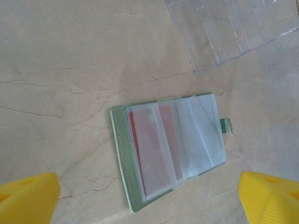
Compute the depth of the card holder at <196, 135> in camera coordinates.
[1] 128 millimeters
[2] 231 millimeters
2
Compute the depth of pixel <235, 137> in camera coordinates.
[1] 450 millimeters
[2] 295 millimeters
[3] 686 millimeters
2
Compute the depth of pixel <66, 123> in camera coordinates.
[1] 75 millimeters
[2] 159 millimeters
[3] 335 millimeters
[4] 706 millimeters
2
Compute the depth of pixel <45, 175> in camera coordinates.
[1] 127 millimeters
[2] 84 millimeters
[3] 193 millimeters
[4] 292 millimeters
2
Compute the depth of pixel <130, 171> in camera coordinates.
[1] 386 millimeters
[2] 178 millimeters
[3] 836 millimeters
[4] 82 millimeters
2
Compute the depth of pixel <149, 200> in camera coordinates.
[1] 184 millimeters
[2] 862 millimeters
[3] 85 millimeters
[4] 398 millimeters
1
